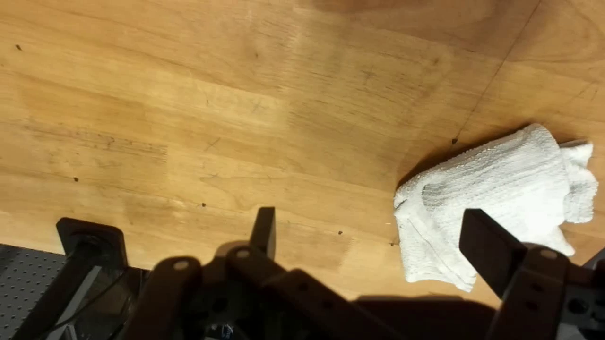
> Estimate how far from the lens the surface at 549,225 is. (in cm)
32.0 centimetres or so.
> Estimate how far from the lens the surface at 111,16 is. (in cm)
26.5 centimetres or so.
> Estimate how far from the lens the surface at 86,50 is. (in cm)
28.3 centimetres or so.
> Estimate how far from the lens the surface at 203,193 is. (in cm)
37.9 centimetres or so.
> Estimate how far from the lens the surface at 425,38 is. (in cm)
25.9 centimetres or so.
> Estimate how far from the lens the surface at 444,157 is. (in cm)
32.6 centimetres or so.
